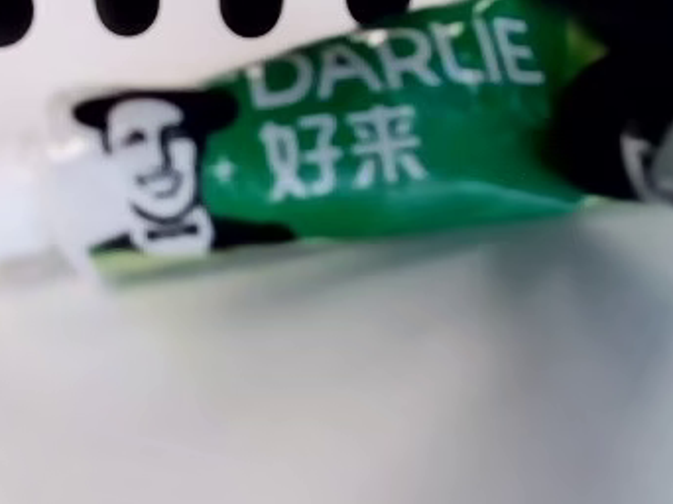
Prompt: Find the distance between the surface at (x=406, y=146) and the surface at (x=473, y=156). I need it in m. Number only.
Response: 0.011

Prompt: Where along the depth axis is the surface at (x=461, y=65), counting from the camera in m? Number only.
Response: 0.133

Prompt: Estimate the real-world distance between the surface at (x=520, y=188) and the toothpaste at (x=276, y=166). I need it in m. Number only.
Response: 0.041

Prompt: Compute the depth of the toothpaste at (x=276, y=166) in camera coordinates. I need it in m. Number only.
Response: 0.131

